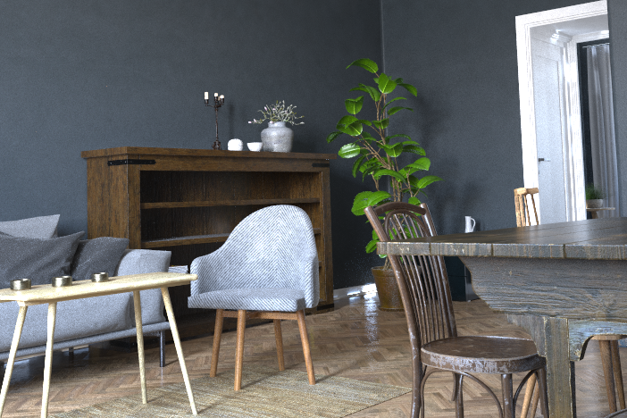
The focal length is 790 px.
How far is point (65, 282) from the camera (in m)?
2.92
